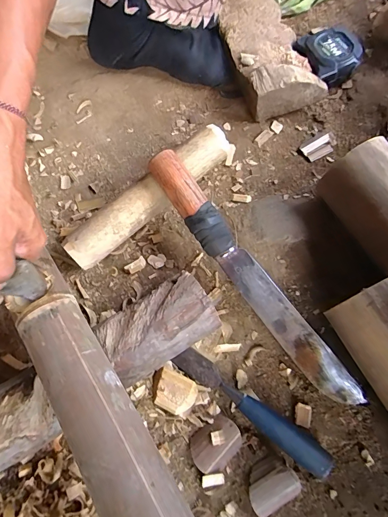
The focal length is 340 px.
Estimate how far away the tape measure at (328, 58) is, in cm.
49.8
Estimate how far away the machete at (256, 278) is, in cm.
37.5
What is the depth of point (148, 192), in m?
0.40
